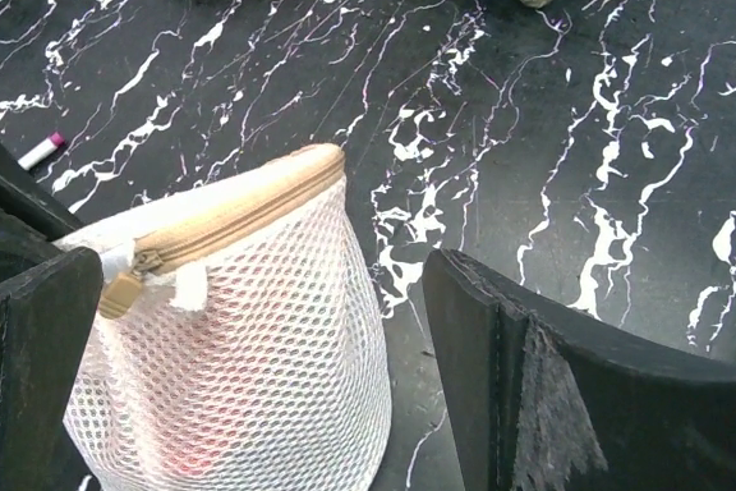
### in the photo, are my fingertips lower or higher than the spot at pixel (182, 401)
higher

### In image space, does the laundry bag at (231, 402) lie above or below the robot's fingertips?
below

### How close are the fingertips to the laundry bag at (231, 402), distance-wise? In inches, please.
3.3 in

